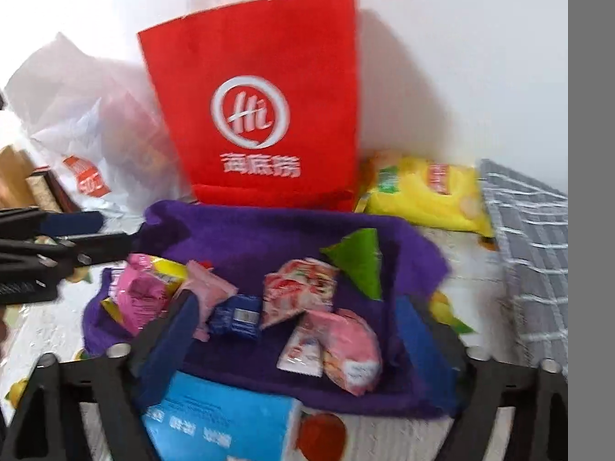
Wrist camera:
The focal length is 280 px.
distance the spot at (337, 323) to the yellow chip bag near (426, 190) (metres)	0.217
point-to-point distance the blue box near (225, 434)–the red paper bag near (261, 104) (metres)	0.289
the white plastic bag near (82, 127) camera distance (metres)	0.278
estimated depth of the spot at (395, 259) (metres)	0.285
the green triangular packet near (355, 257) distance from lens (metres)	0.269
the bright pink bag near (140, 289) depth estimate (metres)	0.252
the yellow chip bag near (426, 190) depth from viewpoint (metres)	0.322
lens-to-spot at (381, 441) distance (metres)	0.181
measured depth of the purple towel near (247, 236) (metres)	0.358
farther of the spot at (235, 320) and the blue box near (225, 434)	spot at (235, 320)
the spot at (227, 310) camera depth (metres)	0.267
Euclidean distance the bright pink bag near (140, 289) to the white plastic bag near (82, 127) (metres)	0.224
